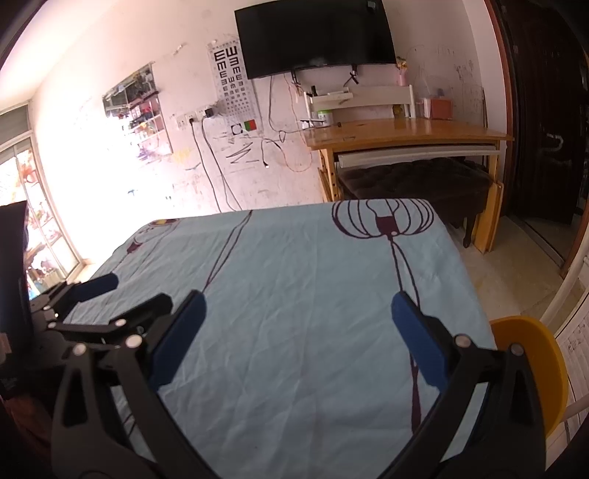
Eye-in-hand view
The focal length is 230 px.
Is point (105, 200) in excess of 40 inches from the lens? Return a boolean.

true

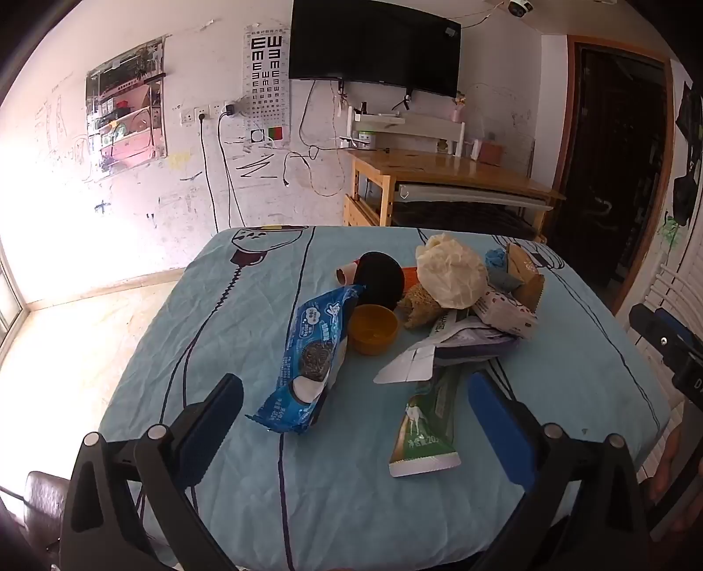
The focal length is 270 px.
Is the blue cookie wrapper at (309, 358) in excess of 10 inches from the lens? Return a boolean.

false

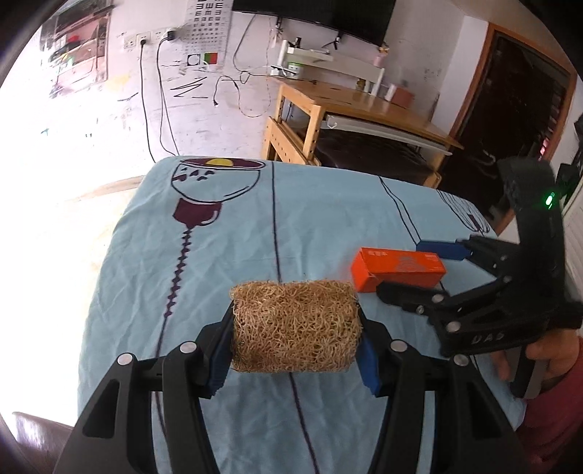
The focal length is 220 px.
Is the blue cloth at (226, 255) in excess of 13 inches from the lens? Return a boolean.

false

